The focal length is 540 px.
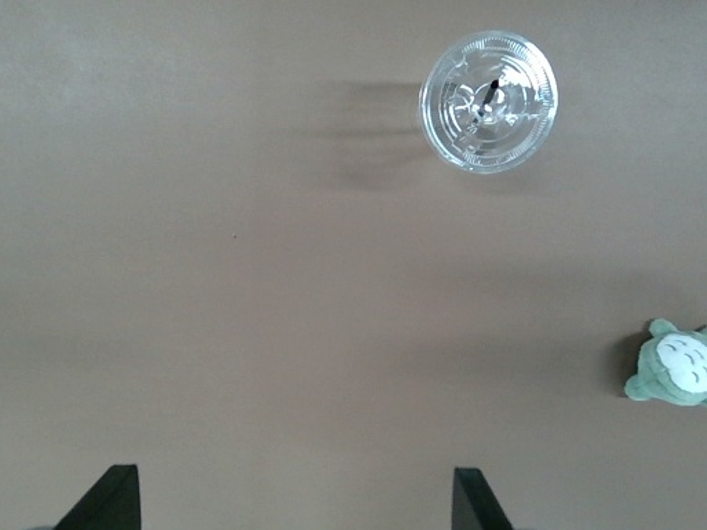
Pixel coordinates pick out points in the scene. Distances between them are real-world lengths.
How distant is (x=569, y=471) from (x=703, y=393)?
0.584 feet

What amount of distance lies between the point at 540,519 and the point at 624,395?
0.184 meters

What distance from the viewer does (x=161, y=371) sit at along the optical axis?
1.886ft

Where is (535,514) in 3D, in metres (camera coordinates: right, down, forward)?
(0.221, 0.304, 0.641)

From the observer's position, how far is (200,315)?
0.563 m

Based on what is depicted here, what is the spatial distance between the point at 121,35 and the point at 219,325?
0.298 m

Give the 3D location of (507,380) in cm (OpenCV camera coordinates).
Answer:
(17.3, 13.0, 59.8)

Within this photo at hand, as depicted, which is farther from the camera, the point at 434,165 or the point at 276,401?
the point at 276,401

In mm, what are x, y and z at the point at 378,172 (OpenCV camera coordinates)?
(24, -92, 539)

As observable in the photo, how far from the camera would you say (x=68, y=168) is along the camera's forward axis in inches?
20.53

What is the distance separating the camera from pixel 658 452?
2.063 ft

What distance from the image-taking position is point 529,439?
0.616 m

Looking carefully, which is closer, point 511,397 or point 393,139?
point 393,139

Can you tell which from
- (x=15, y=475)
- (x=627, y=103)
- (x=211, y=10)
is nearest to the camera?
(x=211, y=10)

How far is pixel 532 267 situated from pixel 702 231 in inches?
7.16

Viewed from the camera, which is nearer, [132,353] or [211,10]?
[211,10]

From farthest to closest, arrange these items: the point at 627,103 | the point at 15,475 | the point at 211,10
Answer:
the point at 15,475, the point at 627,103, the point at 211,10

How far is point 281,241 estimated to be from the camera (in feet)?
1.803

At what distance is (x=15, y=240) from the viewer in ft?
1.753

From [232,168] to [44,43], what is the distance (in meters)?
0.206

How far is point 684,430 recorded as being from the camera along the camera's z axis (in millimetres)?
624

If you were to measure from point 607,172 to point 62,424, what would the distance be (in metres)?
0.648

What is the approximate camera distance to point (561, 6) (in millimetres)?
514
